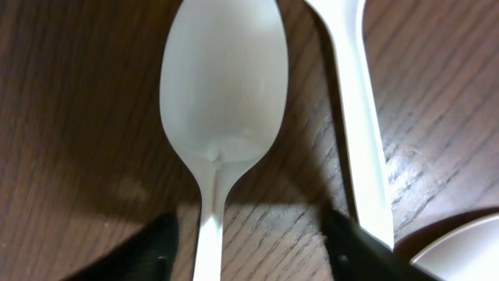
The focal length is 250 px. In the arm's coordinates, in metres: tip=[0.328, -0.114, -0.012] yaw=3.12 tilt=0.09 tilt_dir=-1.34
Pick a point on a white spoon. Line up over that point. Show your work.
White spoon: at (340, 12)
Spot straight below the gripper: (246, 228)
Gap right in the picture ≈ 0.024 m
Gap up in the picture ≈ 0.074 m
Picture right, in the arm's axes = (cos(yaw), sin(yaw)) = (cos(3.12), sin(3.12)) = (-1.000, 0.022)
Picture up, in the arm's axes = (-sin(yaw), cos(yaw)) = (-0.022, -1.000)
Move = gap right × picture right + gap up × picture up = 0.024 × (-1.000, 0.022) + 0.074 × (-0.022, -1.000) = (-0.026, -0.073) m
Target = tip + move = (0.328, -0.114) + (-0.026, -0.073) = (0.302, -0.187) m
Length of the move = √((-0.026)² + (-0.073)²) = 0.077 m
Lined up before the move (within 0.02 m)? 0.077 ≥ 0.02, so no
